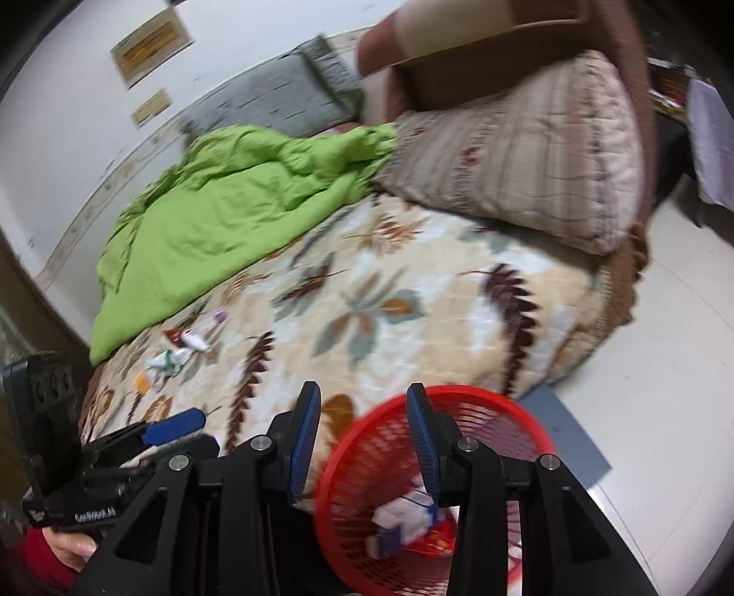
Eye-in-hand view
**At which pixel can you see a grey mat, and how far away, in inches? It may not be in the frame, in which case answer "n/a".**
x=569, y=435, 12 inches

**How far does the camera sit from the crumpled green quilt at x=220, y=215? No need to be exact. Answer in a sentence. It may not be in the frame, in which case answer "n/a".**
The estimated depth of the crumpled green quilt at x=220, y=215 from the camera is 29 inches.

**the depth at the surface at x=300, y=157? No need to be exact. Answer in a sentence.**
The camera depth at the surface at x=300, y=157 is 27 inches.

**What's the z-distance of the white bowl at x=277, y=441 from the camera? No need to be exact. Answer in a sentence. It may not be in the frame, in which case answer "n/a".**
n/a

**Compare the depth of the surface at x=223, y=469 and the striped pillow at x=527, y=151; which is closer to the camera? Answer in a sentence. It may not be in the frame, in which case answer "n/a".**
The surface at x=223, y=469 and the striped pillow at x=527, y=151 differ in depth, and the closer of them is the surface at x=223, y=469.

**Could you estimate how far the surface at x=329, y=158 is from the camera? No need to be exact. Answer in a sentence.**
Measured from the camera, the surface at x=329, y=158 is 24 inches away.

